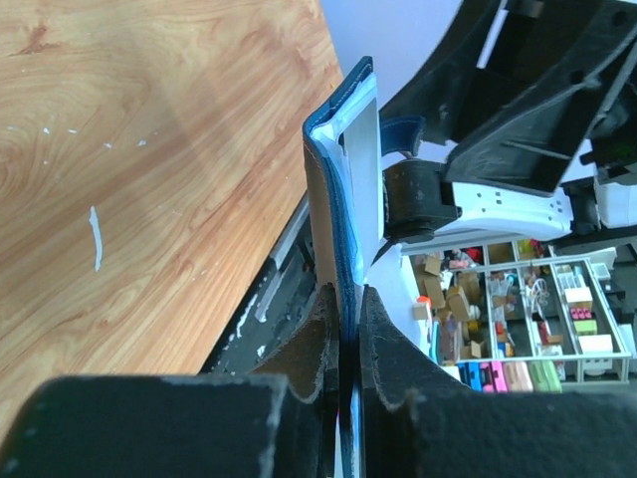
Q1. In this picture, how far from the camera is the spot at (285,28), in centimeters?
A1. About 50.6 centimeters.

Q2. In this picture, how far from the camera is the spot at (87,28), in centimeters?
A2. About 25.1 centimeters.

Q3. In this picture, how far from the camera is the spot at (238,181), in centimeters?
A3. About 36.7 centimeters.

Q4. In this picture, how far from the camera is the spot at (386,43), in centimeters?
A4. About 69.2 centimeters.

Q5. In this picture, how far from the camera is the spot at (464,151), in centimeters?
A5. About 20.0 centimeters.

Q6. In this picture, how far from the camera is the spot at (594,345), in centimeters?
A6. About 387.6 centimeters.

